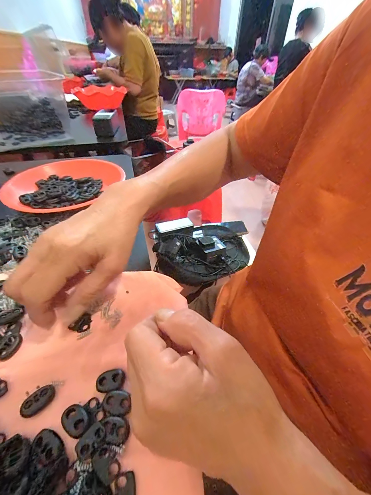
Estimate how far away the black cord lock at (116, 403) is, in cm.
15.6
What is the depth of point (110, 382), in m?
0.164
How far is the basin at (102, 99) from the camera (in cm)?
95.0
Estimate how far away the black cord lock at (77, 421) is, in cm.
14.8
